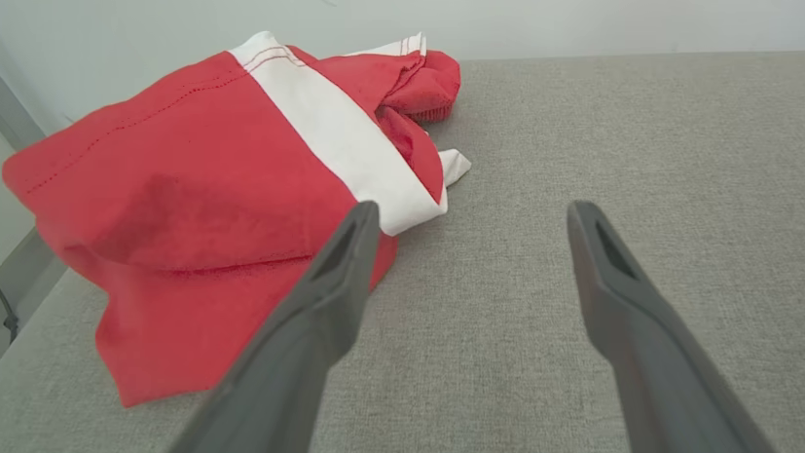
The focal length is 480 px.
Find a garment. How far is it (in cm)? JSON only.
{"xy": [194, 187], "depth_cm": 19.1}
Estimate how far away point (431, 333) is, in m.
0.235
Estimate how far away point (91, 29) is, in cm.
63.5
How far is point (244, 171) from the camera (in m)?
0.202
